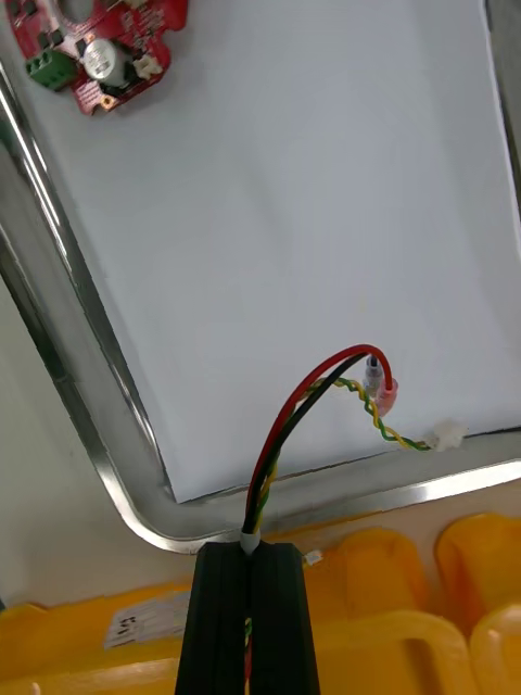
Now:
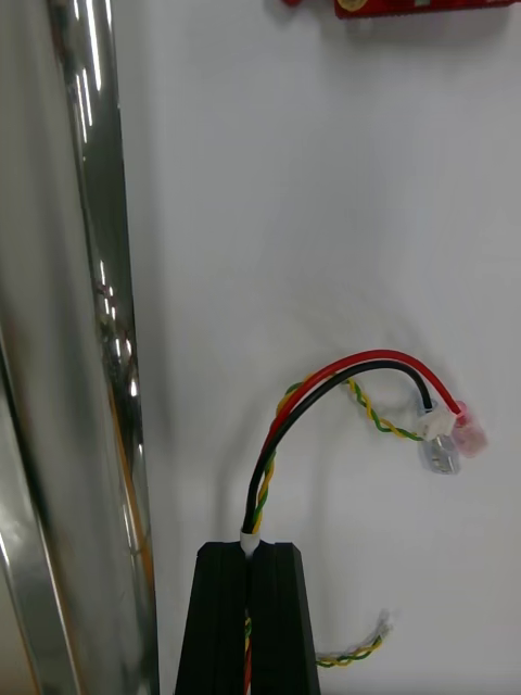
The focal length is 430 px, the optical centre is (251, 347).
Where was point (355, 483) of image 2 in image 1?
[219, 317]
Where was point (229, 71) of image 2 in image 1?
[82, 146]
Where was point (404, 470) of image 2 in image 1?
[240, 301]
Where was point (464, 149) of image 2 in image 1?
[185, 135]
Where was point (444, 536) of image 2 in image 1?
[286, 337]
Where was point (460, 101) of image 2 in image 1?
[174, 117]
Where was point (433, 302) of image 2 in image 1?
[208, 206]
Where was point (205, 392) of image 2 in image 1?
[127, 289]
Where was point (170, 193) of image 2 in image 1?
[79, 203]
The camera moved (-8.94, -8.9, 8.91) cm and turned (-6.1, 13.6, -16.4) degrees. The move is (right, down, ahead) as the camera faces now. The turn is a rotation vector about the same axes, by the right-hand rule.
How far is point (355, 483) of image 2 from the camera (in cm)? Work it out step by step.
In image 1: (219, 317)
Lens distortion: small
Corrected for the turn = (219, 317) rotated by (6.1, -13.6, 16.4) degrees = (130, 245)
Shift in y = 245 - 483 = -238 px
Pixels from centre = 245 - 347 = -102 px
Depth = (focal length · move down - pixels from centre · move ahead) / shift = (430 · (-8.9) - (-102) · 8.91) / (-238) = (-3827 - (-908.82)) / (-238) = -2918.18 / (-238) = 12.3 cm
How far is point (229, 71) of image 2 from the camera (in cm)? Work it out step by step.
In image 1: (82, 146)
Lens distortion: small
Corrected for the turn = (82, 146) rotated by (6.1, -13.6, 16.4) degrees = (22, -7)
Shift in x = 22 - 229 = -207 px
Pixels from centre = 22 - 251 = -229 px
Depth = (focal length · move right - pixels from centre · move ahead) / shift = (430 · (-8.94) - (-229) · 8.91) / (-207) = (-3844.2 - (-2040.39)) / (-207) = -1803.81 / (-207) = 8.7 cm
